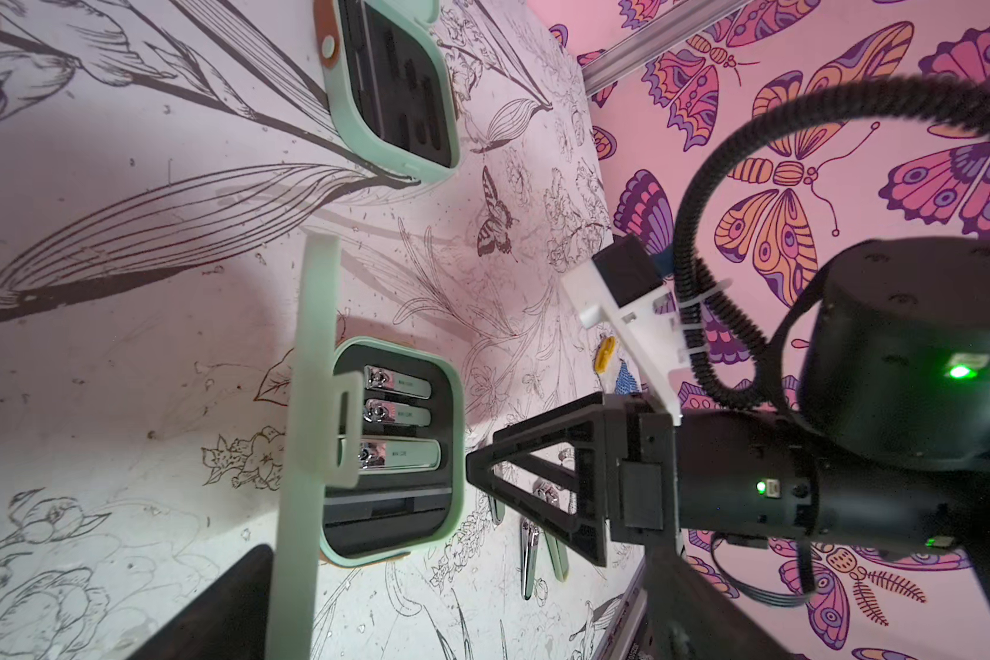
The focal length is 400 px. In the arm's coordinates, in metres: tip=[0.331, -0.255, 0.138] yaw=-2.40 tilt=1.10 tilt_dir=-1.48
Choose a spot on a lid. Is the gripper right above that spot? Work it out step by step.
Lid: at (287, 645)
Spot straight below the gripper: (246, 534)
Gap right in the picture: about -0.039 m, after correcting for the viewing angle (in raw pixels, the point is right of the landing spot)
Gap up in the picture: about -0.007 m
Picture right, in the arm's axes = (cos(yaw), sin(yaw)) = (cos(-2.40), sin(-2.40)) = (-0.737, -0.675)
Picture up, in the arm's axes = (-sin(yaw), cos(yaw)) = (0.675, -0.737)
Move = gap right * picture right + gap up * picture up = -0.039 * (-0.737, -0.675) + (-0.007) * (0.675, -0.737) = (0.024, 0.031) m
Goal = tip + move = (0.331, -0.255) + (0.024, 0.031) = (0.355, -0.224) m
Length of the move = sqrt(0.024^2 + 0.031^2) = 0.039 m
Lined up (within 0.02 m)? 0.039 >= 0.02, so no
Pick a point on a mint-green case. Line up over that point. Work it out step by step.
Mint-green case: at (373, 145)
Spot straight below the gripper: (246, 534)
Gap right in the picture: about 0.030 m
Gap up in the picture: about 0.204 m
Picture right, in the arm's axes = (cos(yaw), sin(yaw)) = (cos(-2.40), sin(-2.40)) = (-0.737, -0.675)
Picture up, in the arm's axes = (-sin(yaw), cos(yaw)) = (0.675, -0.737)
Move = gap right * picture right + gap up * picture up = 0.030 * (-0.737, -0.675) + 0.204 * (0.675, -0.737) = (0.116, -0.171) m
Goal = tip + move = (0.331, -0.255) + (0.116, -0.171) = (0.447, -0.426) m
Length of the move = sqrt(0.116^2 + (-0.171)^2) = 0.207 m
Already lined up (within 0.02 m)? 0.207 >= 0.02, so no
